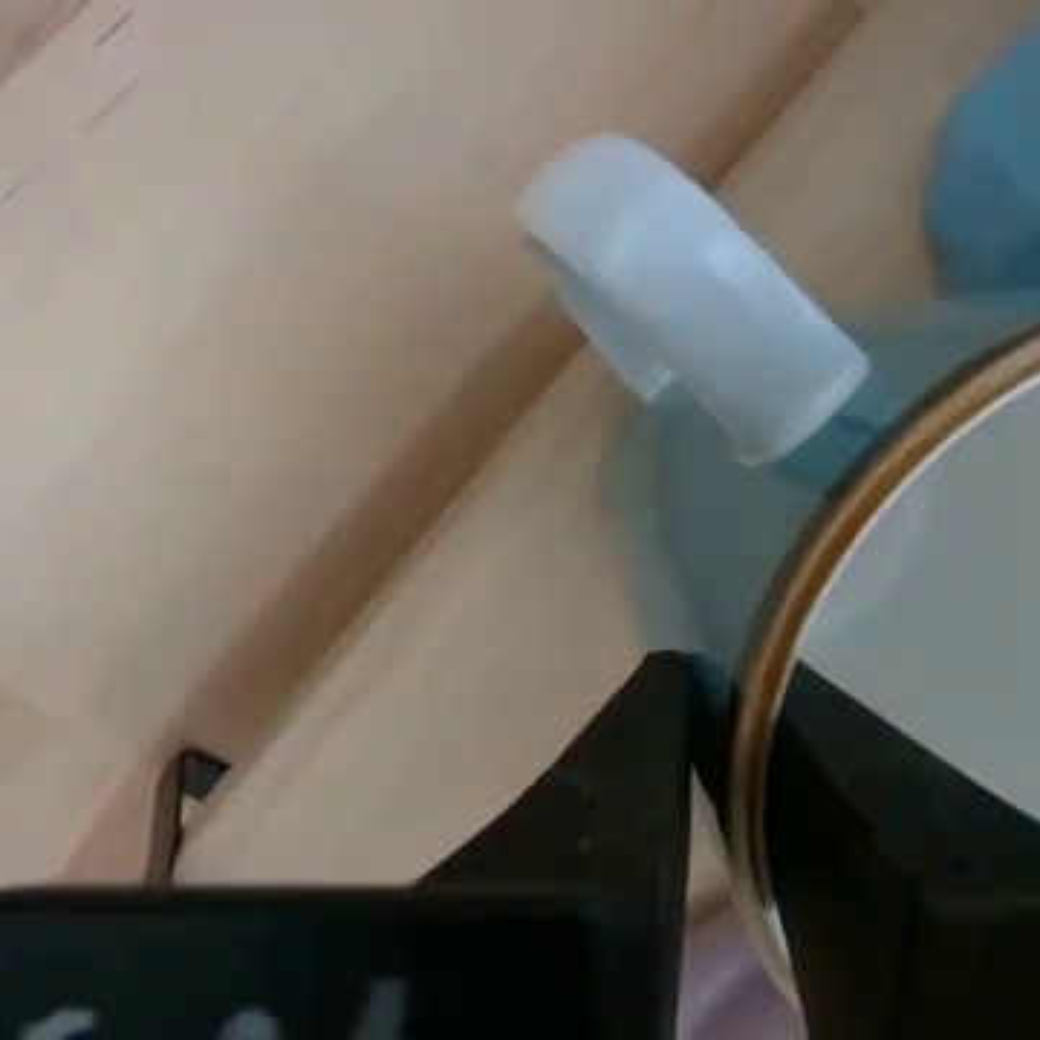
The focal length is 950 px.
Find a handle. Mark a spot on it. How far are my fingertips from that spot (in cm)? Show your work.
Where the fingertips would meet: pixel (731, 687), depth ≈ 10.9 cm
Handle: pixel (694, 316), depth ≈ 9.7 cm
Ahead = object depth − fingertip depth = 9.7 − 10.9 = -1.2 cm
Right of the fingertips ≈ -0.5 cm
Down from the fingertips ≈ -4.0 cm
Total distance = √(ahead² + right² + down²) = √((-1.2)² + (-0.5)² + (-4.0)²) = 4.2 cm
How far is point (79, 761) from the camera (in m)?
0.23
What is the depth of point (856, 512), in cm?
8.6
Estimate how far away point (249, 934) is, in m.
0.04
